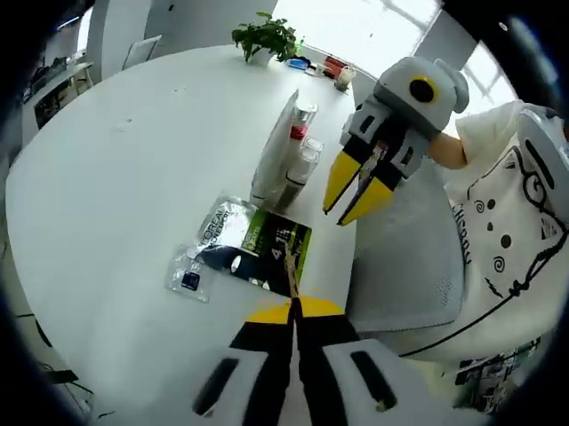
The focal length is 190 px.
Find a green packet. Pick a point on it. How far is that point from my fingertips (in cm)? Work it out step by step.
Where the fingertips would meet: pixel (284, 284), depth ≈ 12.4 cm
Green packet: pixel (242, 237), depth ≈ 25.6 cm
Forward = object depth - fingertip depth = 25.6 - 12.4 = 13.2 cm
Right of the fingertips ≈ -6.2 cm
Down from the fingertips ≈ -1.5 cm
Straight-line distance = √(forward² + right² + down²) = √(13.2² + (-6.2)² + (-1.5)²) = 14.7 cm
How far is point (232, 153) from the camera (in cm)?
34.4
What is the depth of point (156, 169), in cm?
26.5
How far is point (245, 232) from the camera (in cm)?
26.2
